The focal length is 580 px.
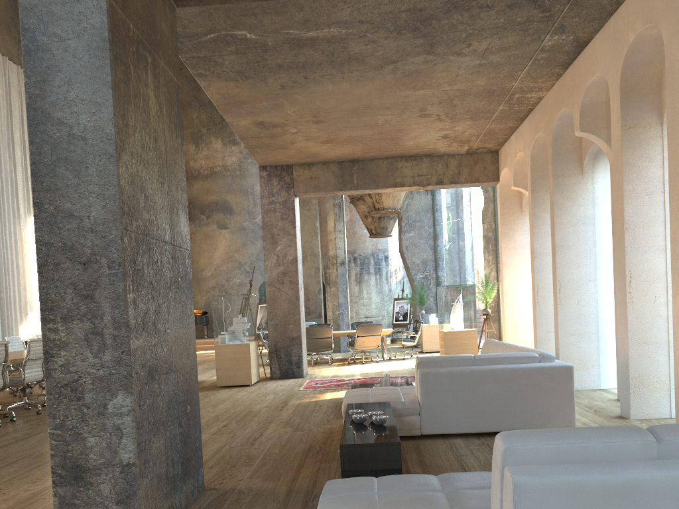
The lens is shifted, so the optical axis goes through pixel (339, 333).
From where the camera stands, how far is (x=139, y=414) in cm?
295

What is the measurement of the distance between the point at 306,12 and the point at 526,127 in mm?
4486

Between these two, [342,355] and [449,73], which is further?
[342,355]

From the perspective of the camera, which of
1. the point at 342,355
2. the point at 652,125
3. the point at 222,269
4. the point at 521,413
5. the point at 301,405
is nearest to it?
the point at 521,413

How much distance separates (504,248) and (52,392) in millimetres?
8858

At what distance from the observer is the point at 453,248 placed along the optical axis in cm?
4439

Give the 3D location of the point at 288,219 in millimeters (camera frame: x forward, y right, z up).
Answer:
(10488, -913, 2057)

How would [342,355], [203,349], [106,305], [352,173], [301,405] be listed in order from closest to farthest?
1. [106,305]
2. [301,405]
3. [352,173]
4. [342,355]
5. [203,349]

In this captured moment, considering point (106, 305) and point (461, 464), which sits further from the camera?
point (461, 464)

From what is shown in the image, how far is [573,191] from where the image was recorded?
24.5 feet

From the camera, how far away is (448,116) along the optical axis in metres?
8.26

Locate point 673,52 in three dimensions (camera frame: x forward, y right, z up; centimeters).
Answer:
(452, 259, 218)

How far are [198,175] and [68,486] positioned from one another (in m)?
22.8

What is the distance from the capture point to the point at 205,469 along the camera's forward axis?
4.53 metres

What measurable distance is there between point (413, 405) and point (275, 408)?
8.58 ft

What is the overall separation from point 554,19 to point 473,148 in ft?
14.6

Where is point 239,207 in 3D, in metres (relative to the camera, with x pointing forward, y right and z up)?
(24.10, -4.13, 5.22)

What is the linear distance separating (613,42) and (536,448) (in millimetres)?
5147

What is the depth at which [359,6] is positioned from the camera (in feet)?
16.9

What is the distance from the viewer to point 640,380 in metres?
5.56

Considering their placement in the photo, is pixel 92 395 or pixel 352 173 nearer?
pixel 92 395

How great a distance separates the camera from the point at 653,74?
5.43 meters

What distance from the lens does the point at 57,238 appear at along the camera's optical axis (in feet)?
9.41
